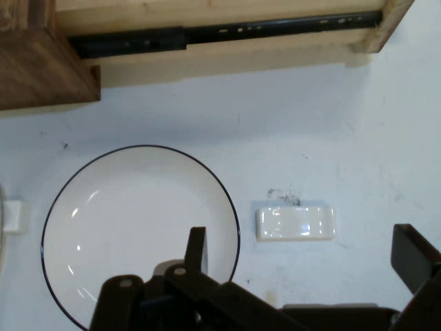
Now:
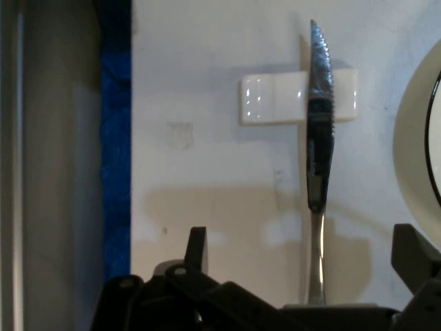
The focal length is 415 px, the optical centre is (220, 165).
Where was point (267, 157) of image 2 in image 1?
out of view
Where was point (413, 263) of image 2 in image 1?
on the gripper
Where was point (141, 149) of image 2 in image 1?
out of view
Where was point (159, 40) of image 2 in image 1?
out of view
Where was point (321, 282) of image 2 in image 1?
out of view
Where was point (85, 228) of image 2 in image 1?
out of view
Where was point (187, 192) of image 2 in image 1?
out of view
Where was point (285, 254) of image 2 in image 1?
out of view
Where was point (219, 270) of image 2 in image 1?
out of view
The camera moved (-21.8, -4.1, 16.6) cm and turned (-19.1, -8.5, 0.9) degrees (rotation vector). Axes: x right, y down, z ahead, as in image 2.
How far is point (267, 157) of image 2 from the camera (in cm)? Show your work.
Same point in image 1: out of view, so can't triangulate
Depth ≈ 28.7 cm
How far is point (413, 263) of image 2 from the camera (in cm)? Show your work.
Same point in image 1: it moves with the camera, so can't triangulate
Depth ≈ 15.2 cm
